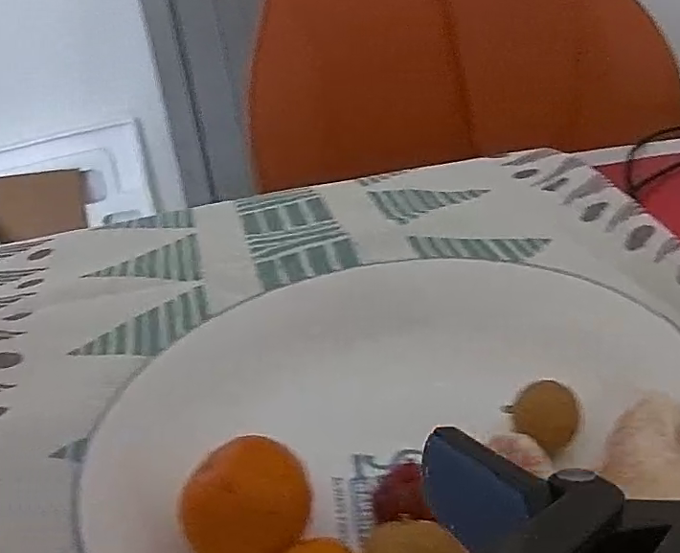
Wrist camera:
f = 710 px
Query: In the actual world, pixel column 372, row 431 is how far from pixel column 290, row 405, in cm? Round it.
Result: Estimated: 3 centimeters.
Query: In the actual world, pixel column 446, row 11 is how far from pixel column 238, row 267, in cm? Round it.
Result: Estimated: 48 centimeters.
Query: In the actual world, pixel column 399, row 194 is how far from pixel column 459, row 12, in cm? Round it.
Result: Estimated: 37 centimeters.
